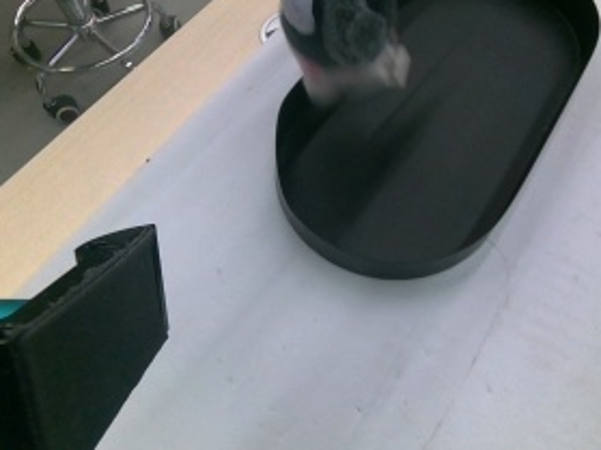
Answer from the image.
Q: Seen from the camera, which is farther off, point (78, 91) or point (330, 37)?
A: point (78, 91)
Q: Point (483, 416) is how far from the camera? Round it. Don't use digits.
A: twenty-four centimetres
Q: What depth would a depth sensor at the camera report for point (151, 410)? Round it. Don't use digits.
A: twenty-five centimetres
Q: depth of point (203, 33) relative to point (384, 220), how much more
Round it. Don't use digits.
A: ten centimetres
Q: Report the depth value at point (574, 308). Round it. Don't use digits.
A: twenty-six centimetres
